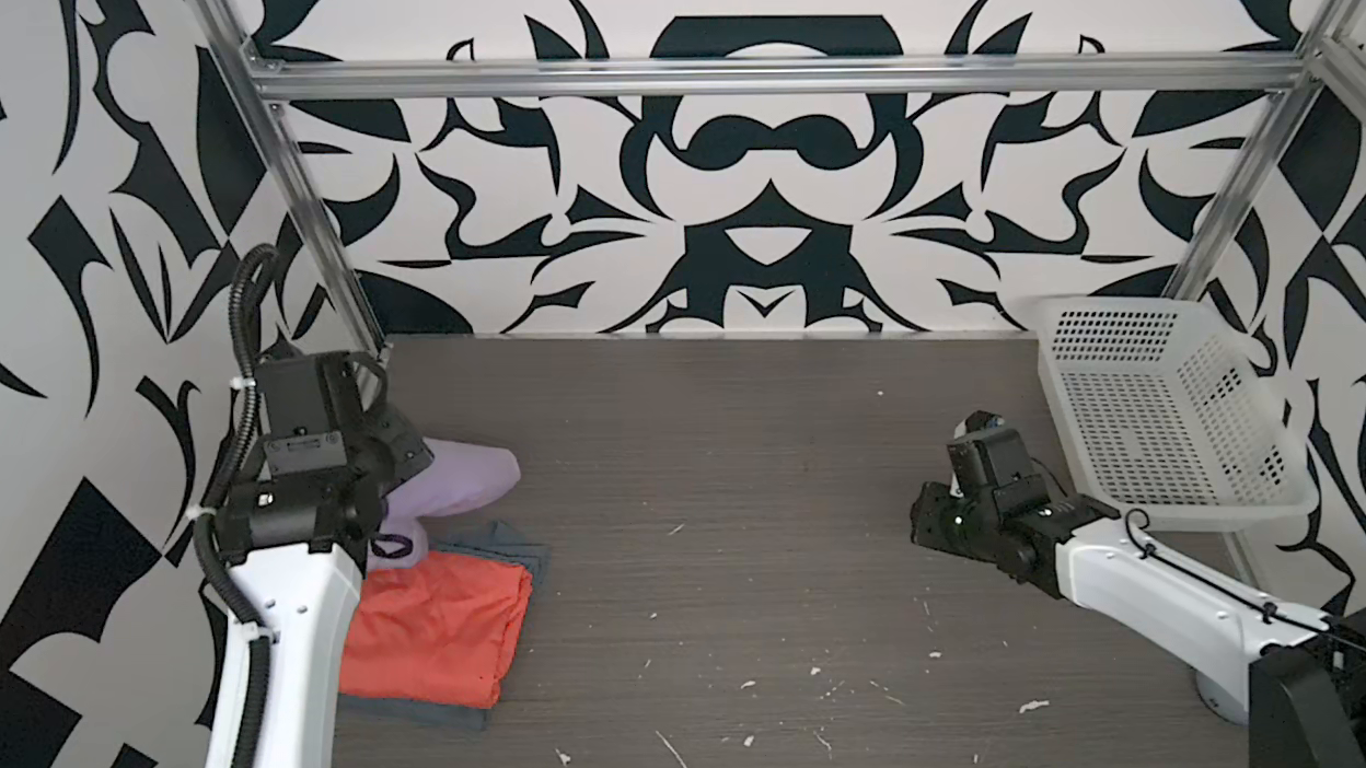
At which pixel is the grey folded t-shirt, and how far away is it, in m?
(516, 544), 1.006 m
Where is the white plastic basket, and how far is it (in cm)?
(1164, 418), 113.9 cm
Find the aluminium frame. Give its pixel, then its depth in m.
(273, 82), 0.944 m
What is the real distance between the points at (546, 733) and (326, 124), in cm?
76.7
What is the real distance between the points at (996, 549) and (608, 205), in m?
0.698
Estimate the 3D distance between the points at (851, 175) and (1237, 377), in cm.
56.5
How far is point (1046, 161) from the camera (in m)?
1.062
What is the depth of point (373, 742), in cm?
88.3
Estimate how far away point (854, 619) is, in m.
0.956
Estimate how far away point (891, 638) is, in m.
0.932
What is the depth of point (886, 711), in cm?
89.0
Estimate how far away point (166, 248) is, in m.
0.839
